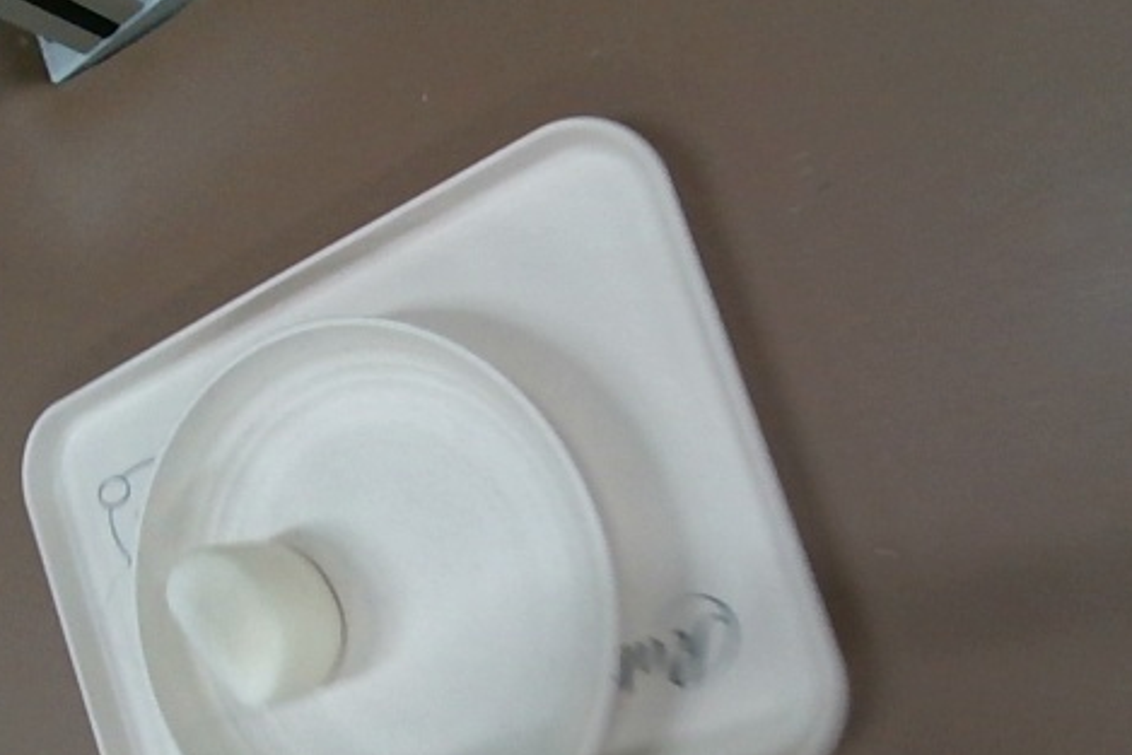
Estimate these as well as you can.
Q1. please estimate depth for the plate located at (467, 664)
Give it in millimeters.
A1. 323 mm

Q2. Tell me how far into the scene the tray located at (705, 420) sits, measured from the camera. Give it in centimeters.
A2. 29 cm

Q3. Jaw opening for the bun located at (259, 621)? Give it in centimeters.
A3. 5 cm

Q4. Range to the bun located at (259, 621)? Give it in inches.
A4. 12 in

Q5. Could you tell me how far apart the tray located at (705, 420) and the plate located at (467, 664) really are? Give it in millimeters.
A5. 118 mm

